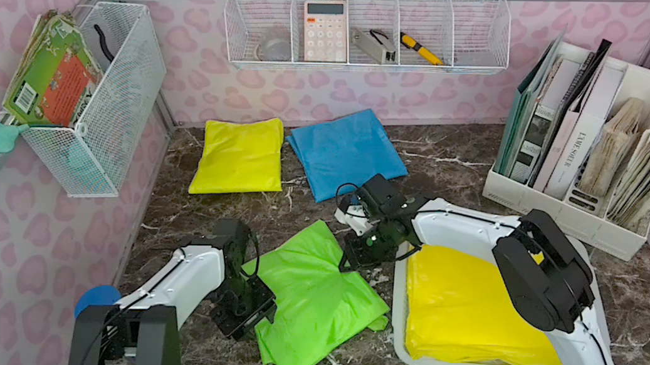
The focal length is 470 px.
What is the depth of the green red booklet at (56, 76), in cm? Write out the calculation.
Real size ≈ 17.7 cm
Edge pixels: (33, 125), (79, 28)
Size in the image = √((79 - 33)² + (125 - 28)²) = 107 px
Distance = focal length · real size / size in the image = 470 · 17.7 / 107 = 77.7 cm
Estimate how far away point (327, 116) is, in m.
1.258
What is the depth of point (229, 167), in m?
1.118
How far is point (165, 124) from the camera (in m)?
1.238
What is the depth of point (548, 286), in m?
0.572
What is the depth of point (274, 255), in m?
0.963
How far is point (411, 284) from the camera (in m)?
0.858
